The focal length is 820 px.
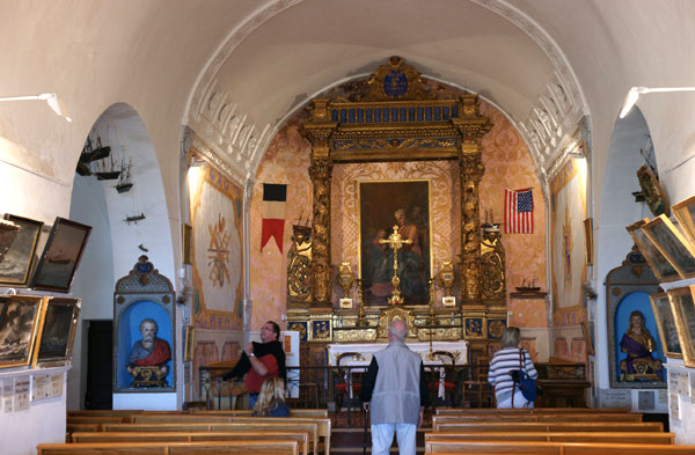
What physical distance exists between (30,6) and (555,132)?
32.2 ft

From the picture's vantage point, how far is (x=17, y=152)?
7.71m

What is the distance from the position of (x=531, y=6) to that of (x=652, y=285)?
4479 mm

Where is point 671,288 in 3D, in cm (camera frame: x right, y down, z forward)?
(324, 61, 820)

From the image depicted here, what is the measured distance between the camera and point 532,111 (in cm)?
1584

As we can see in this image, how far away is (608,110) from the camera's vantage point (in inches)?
435

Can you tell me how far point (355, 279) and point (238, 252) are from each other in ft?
8.43

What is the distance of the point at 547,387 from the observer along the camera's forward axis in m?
12.8

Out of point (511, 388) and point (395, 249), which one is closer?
point (511, 388)

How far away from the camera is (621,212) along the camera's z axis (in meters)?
11.5

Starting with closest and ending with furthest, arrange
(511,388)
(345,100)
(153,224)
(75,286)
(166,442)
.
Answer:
1. (166,442)
2. (511,388)
3. (153,224)
4. (75,286)
5. (345,100)

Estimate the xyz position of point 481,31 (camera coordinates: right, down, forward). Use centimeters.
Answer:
(235, -343, 1436)

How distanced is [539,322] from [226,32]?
28.8 feet

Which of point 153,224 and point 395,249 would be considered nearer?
point 153,224

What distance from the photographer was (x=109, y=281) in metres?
14.9

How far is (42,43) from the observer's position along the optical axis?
804cm

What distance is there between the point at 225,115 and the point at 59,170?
20.0ft

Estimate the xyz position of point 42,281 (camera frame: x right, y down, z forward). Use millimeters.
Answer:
(-2993, 534, 8031)

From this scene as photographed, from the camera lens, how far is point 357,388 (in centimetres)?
1476

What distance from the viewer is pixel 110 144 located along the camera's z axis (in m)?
11.3

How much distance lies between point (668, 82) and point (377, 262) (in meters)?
9.50

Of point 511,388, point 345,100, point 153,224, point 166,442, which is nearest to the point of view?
point 166,442

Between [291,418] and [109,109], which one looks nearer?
[291,418]
